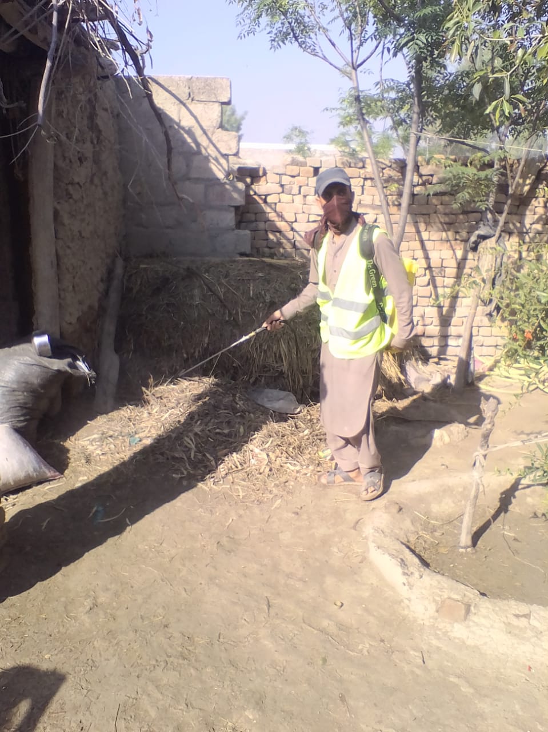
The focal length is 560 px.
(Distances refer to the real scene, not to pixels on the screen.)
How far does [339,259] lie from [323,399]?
95 centimetres

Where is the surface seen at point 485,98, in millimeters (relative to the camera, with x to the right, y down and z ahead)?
(1961, -2483, 5223)

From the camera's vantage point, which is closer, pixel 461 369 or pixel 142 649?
pixel 142 649

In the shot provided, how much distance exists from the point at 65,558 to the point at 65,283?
6.99 feet

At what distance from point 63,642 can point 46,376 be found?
5.36ft

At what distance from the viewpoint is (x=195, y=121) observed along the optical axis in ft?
18.9

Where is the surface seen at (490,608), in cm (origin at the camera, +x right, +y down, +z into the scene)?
(98, 110, 256)

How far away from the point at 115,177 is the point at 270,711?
4.65m

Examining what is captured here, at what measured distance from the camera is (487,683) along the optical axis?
229cm

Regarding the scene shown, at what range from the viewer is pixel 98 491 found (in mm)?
3668

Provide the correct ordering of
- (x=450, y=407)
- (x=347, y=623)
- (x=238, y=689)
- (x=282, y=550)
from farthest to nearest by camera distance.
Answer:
(x=450, y=407) > (x=282, y=550) > (x=347, y=623) > (x=238, y=689)

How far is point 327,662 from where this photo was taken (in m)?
2.41

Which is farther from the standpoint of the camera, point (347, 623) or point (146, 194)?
point (146, 194)

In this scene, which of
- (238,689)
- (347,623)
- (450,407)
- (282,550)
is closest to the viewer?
(238,689)

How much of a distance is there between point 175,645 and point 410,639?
105 cm

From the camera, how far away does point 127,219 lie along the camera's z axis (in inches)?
230

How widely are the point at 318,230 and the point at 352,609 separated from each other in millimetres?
2223

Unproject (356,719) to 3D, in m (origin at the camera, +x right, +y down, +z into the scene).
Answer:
(0.31, 1.34, 2.14)

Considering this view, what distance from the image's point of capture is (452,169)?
5.66 m

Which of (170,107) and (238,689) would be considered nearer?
(238,689)

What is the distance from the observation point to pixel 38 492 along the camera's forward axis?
362cm

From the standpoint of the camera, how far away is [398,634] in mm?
2588

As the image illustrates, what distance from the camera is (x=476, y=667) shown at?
2385 millimetres
